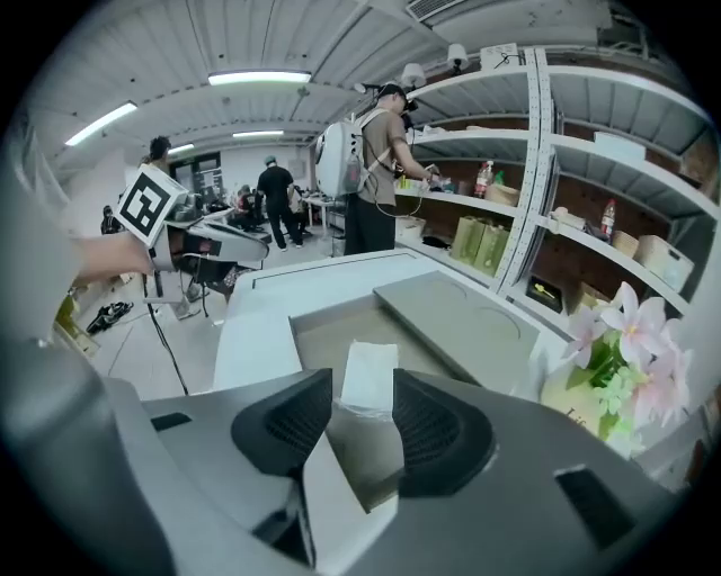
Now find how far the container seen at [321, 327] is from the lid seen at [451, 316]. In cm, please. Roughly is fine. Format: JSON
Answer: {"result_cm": 20}
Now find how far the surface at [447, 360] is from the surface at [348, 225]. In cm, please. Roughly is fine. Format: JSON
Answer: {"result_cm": 112}
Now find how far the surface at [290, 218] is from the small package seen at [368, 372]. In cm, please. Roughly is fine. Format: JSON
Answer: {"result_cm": 300}
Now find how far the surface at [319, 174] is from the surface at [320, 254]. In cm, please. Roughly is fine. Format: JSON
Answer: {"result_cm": 183}
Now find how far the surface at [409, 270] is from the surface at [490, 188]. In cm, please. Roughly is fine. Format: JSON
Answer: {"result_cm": 82}
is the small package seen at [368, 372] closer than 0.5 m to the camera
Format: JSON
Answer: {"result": true}
